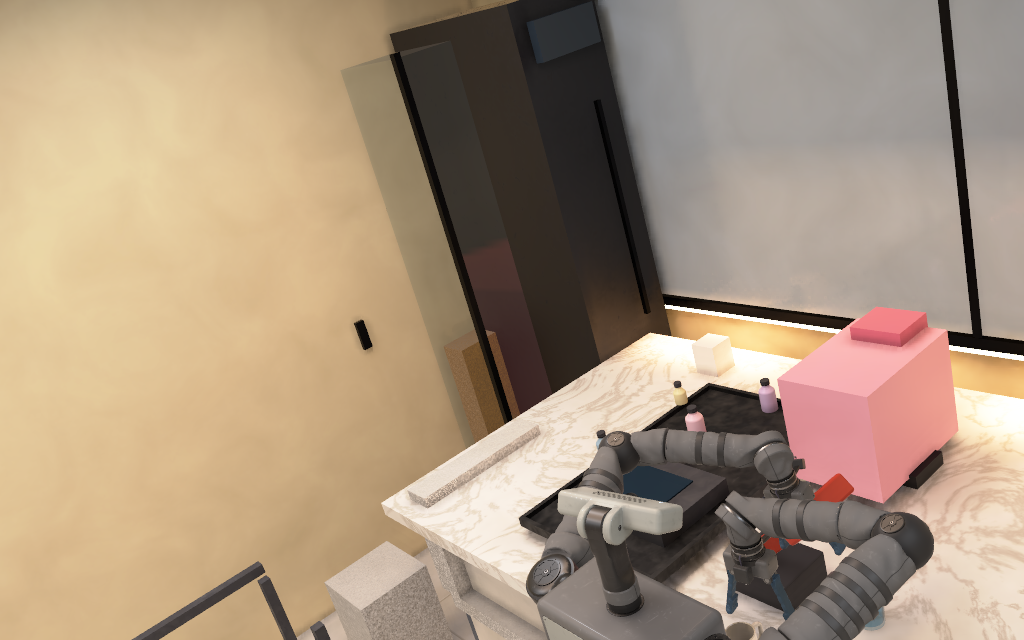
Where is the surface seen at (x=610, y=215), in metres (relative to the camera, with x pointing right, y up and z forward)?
(0.398, 0.422, 3.680)

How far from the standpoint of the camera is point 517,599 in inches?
116.57

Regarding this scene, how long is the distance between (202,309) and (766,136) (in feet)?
7.29

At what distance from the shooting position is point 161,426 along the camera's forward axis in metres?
3.53

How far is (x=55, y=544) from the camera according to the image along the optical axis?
131.72 inches

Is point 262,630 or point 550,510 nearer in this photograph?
point 550,510

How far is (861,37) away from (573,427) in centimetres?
159.6

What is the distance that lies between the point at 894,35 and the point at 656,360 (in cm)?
148.5

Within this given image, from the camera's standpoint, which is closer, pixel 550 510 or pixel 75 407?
pixel 550 510

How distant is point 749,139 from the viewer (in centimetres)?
324.0

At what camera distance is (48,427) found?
3.28m

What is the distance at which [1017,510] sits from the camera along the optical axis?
2273 millimetres

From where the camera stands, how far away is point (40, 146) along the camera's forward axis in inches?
124.45

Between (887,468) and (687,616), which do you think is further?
(887,468)

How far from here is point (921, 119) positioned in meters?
2.72

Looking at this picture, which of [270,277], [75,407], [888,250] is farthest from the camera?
[270,277]

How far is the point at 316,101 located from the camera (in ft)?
12.33

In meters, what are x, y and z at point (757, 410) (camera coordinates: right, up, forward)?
(0.802, -0.296, 2.975)

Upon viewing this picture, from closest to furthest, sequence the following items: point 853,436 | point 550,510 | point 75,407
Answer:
point 853,436 → point 550,510 → point 75,407

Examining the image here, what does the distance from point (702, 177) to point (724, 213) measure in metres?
0.16

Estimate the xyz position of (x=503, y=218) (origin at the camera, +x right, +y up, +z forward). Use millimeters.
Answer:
(-36, 428, 3838)

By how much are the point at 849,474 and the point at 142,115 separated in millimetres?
2705

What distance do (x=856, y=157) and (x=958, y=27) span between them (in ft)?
1.71
